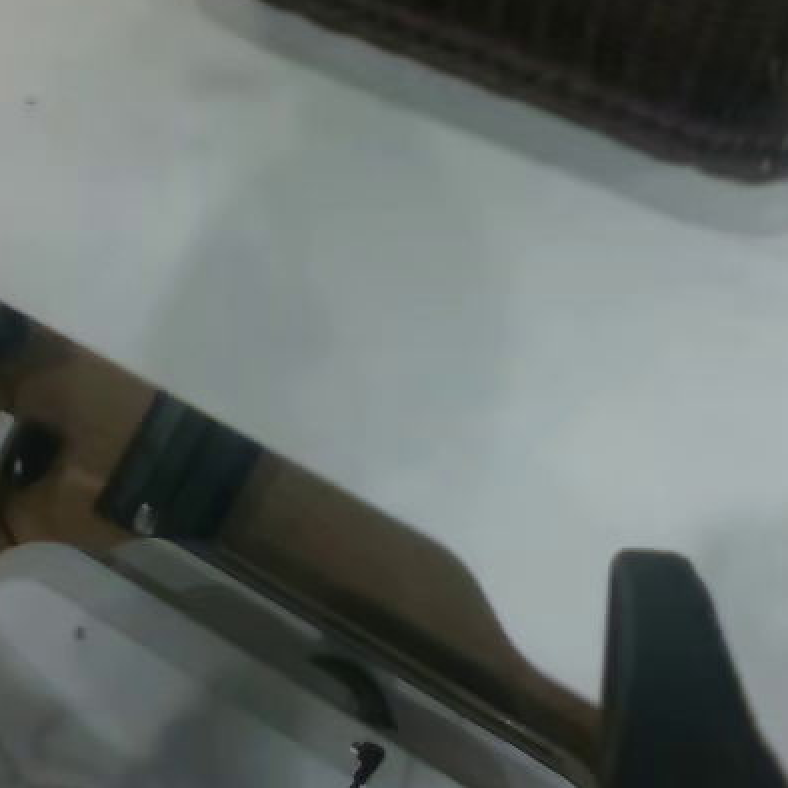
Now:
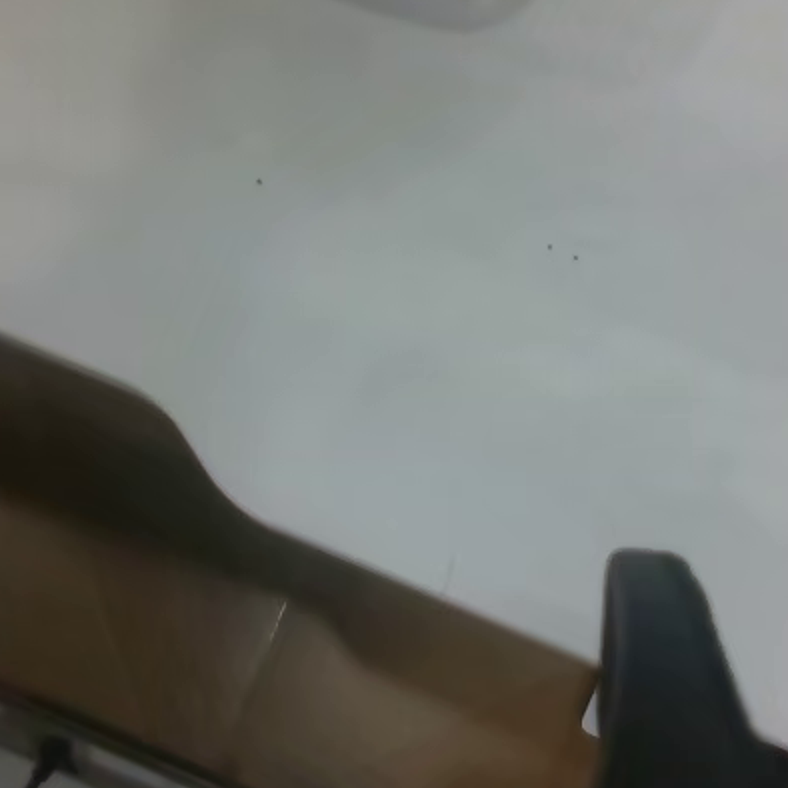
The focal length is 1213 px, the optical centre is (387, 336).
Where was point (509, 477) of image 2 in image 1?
[767, 669]
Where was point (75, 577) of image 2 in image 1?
hidden
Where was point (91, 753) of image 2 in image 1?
[397, 686]
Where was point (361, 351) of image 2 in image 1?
[639, 538]
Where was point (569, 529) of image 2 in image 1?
out of view
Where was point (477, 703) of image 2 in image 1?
hidden
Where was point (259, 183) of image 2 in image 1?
[555, 373]
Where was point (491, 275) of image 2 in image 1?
[764, 478]
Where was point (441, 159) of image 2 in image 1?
[724, 361]
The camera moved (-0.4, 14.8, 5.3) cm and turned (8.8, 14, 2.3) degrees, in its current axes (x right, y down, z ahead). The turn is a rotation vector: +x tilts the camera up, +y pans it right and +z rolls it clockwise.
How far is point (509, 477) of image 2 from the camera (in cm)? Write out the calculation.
Match in image 1: (767, 669)
Lens distortion: small
Without the rotation = (767, 669) rotated by (-8.8, -14, -2.3) degrees = (487, 849)
Parallax in y = 849 − 477 = 372 px
Pixels from centre = 849 − 336 = 513 px
Depth = (focal length × move down − pixels from centre × move ahead) ÷ parallax = (1213 × 14.8 − 513 × 5.3) ÷ 372 = (17952.4 − 2718.9) ÷ 372 = 15233.5 ÷ 372 = 41.0 cm
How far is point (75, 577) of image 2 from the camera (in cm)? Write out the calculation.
Match in image 1: hidden, so can't triangulate
Depth ≈ 127.2 cm
